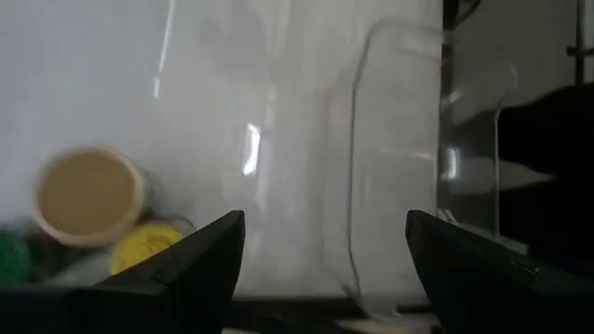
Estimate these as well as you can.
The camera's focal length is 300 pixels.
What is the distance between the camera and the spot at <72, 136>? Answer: 273 millimeters
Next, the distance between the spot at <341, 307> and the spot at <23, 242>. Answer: 282 millimeters
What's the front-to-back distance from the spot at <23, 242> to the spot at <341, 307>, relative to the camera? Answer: 161 millimeters
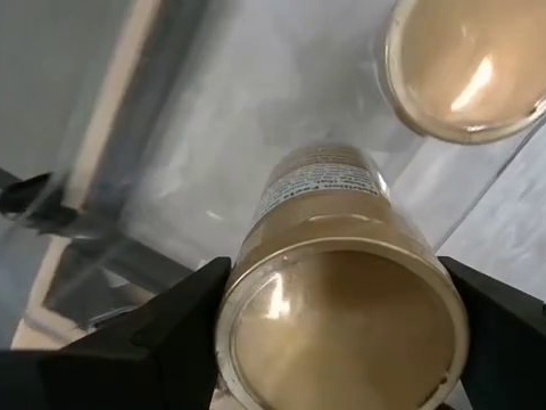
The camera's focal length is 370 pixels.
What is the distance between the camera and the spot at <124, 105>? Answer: 239 millimeters
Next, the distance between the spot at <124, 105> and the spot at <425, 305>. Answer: 220 millimeters
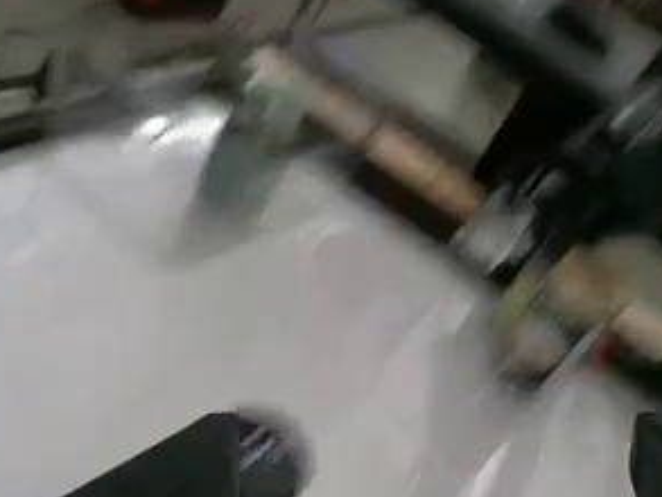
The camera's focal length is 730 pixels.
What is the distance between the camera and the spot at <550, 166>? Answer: 1039 millimeters
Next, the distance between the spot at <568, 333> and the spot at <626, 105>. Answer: 622 millimeters
